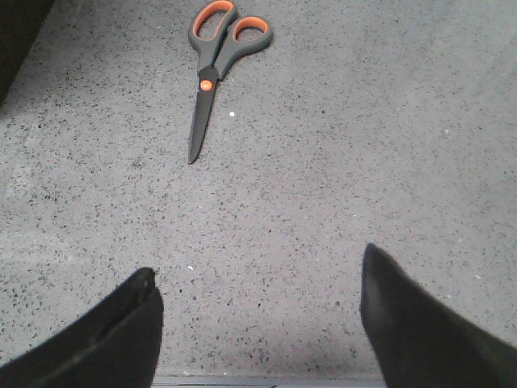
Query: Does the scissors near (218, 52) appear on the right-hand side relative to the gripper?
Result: no
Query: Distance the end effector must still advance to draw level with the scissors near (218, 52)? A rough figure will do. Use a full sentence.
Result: Only counting the approach direction, the scissors near (218, 52) is forward of the fingertip plane by 29 cm.
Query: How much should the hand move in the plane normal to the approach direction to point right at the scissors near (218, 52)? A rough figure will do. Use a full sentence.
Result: Move the gripper 4 cm to the left and 6 cm up.
